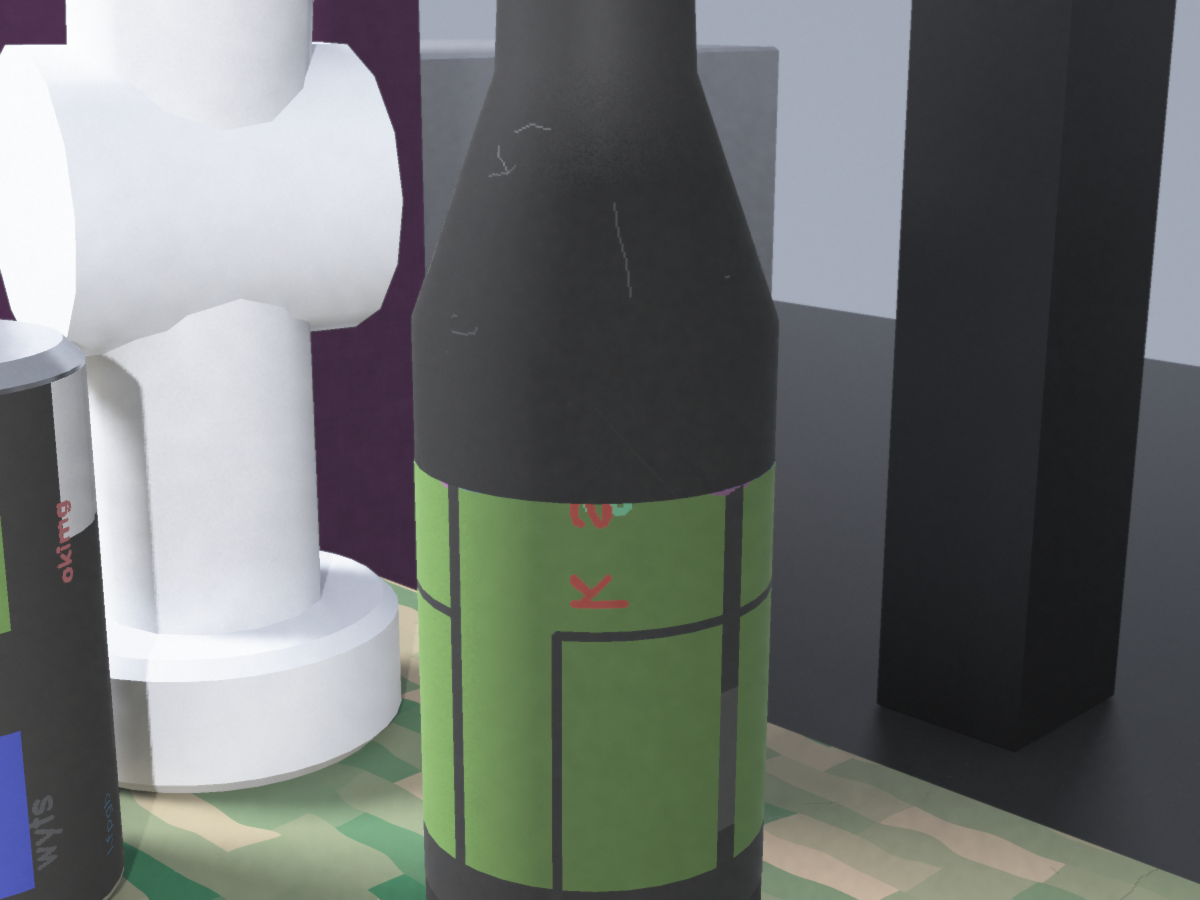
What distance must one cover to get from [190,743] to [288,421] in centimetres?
8.2

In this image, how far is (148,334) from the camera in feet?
1.297

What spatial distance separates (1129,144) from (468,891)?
2128mm

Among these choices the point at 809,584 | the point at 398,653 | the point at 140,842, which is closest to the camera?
the point at 140,842

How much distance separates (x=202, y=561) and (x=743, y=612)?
0.188m

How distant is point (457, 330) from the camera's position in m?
0.252

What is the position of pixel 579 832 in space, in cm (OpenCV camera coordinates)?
(-0.3, 6.1, 26.4)

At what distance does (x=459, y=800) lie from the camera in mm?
273

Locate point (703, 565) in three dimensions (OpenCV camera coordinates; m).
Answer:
(0.016, 0.018, 0.258)

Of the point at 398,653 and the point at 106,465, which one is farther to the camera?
the point at 398,653

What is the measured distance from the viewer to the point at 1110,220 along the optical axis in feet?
7.277

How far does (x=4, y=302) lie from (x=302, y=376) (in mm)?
850

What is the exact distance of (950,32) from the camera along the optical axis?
2173 mm

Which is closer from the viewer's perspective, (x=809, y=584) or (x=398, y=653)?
(x=398, y=653)

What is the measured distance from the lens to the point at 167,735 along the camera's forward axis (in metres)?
0.401

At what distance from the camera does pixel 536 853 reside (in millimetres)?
266

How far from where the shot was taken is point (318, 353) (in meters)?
1.397

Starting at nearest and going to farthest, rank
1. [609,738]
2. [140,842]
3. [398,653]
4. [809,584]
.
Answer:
[609,738] → [140,842] → [398,653] → [809,584]

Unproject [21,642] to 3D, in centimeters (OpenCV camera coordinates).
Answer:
(-11.2, 3.7, 32.1)

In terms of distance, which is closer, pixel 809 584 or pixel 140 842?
pixel 140 842

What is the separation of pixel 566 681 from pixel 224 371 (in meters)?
0.176

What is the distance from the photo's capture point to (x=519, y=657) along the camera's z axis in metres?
0.258

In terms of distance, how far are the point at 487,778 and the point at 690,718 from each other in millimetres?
34
